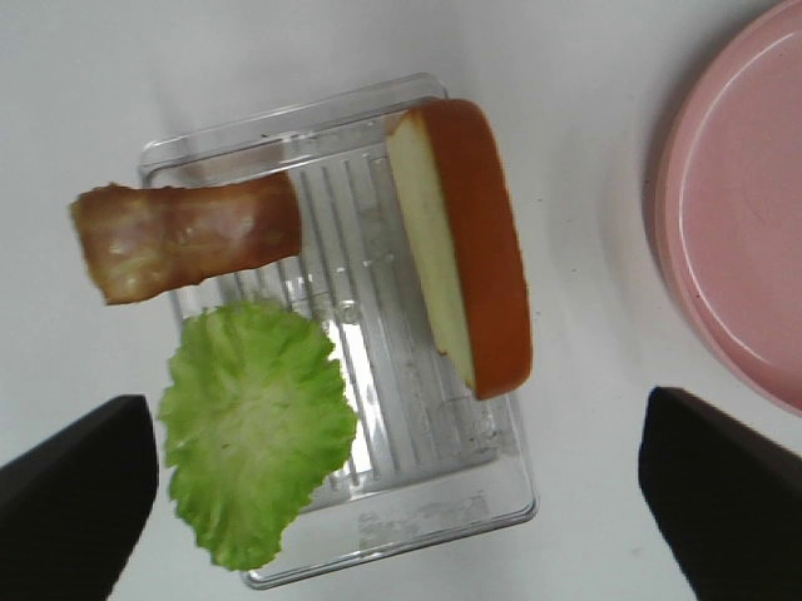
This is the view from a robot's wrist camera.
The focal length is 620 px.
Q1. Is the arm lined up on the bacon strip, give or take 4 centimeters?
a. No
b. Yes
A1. a

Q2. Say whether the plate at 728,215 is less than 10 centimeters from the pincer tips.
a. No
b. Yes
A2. a

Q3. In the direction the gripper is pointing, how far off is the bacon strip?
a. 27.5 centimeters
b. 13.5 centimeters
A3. b

